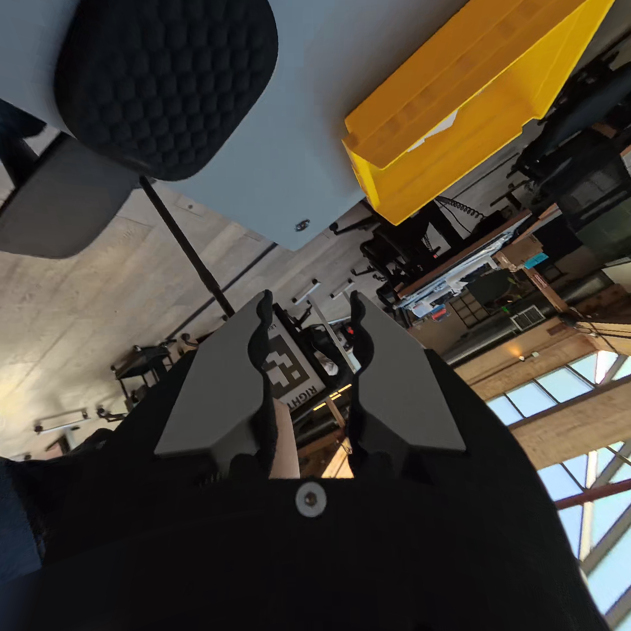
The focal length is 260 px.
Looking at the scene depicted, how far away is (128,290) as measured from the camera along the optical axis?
149.6 centimetres

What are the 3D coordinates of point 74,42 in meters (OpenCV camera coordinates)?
(-0.161, -0.182, 0.177)

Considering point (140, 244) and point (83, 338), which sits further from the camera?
point (83, 338)

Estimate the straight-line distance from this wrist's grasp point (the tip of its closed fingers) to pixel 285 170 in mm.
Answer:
309

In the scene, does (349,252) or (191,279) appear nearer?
(191,279)

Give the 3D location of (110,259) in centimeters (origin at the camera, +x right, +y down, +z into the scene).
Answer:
(-97.2, -26.7, 125.6)

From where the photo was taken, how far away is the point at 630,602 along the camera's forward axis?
12.149 feet

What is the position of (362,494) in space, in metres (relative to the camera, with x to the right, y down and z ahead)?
(0.009, 0.034, 0.051)

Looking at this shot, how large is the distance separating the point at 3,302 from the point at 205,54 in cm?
158.3

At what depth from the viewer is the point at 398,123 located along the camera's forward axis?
32.4cm

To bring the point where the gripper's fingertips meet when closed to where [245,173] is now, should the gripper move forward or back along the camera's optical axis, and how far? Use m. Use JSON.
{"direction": "forward", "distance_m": 0.201}

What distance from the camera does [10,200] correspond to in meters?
0.294

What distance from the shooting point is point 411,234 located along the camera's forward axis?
1.927 m

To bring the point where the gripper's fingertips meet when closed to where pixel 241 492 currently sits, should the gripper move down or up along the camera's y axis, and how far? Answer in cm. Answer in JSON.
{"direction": "down", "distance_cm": 4.7}

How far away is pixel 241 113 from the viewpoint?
0.863 ft

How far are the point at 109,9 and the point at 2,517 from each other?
34.2 cm

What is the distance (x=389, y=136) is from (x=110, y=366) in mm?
2593

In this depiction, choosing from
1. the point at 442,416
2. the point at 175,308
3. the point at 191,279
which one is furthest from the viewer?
the point at 175,308

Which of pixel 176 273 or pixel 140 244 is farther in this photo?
pixel 176 273

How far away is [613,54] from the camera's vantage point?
203.5 centimetres

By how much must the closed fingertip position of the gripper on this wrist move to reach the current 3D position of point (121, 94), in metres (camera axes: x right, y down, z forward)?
(-0.148, -0.157, 0.051)

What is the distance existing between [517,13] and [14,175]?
0.608 meters

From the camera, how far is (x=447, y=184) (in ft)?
1.582

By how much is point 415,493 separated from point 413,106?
0.405 metres

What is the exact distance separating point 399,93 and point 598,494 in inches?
203.61

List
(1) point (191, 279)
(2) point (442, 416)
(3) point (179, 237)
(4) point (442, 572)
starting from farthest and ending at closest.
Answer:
(1) point (191, 279)
(3) point (179, 237)
(2) point (442, 416)
(4) point (442, 572)

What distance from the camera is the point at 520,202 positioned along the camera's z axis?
4164 mm
